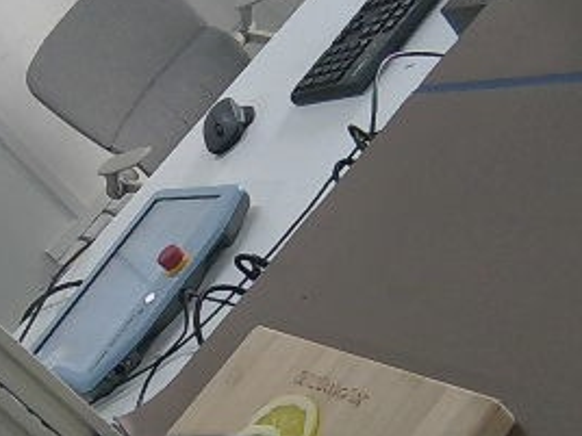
Looking at this photo, is pixel (179, 191) or pixel (352, 252) farther from where the picture was taken? Pixel (179, 191)
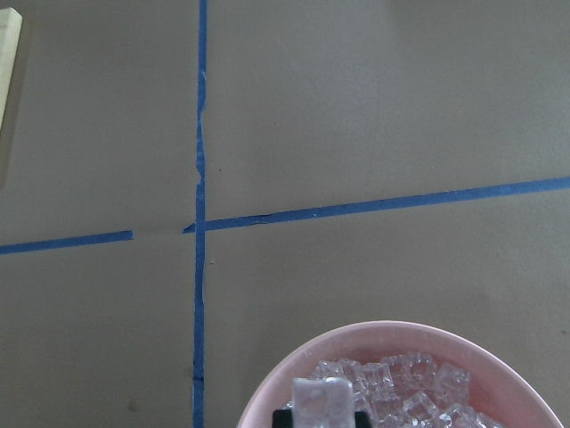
Looking at this photo, is pixel (422, 158) or pixel (551, 378) farther from where the picture was taken? Pixel (422, 158)
